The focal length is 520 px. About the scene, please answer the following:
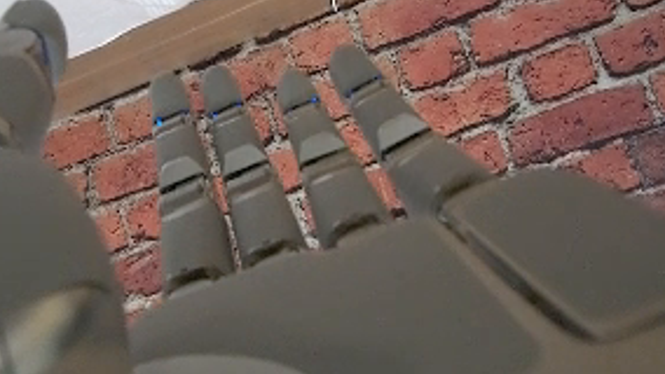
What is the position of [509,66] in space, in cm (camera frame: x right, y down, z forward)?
(23.1, -15.8, 79.3)

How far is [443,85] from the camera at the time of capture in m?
0.785

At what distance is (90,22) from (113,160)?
37.2 cm

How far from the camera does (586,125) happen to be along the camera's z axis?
810 mm

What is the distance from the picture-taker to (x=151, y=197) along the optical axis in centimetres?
74.6

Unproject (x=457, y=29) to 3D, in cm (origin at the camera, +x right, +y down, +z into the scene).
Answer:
(16.6, -20.7, 78.1)

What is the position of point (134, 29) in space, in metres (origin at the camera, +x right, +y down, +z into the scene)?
(-0.198, -0.146, 0.485)

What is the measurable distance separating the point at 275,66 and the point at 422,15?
21.6 cm

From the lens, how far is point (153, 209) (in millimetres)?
748

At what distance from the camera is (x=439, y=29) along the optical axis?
30.63 inches

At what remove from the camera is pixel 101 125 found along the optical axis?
73.0cm

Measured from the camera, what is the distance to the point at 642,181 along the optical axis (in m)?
0.824

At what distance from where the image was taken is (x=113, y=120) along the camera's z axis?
73.2 centimetres

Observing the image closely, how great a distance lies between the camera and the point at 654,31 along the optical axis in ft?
2.654
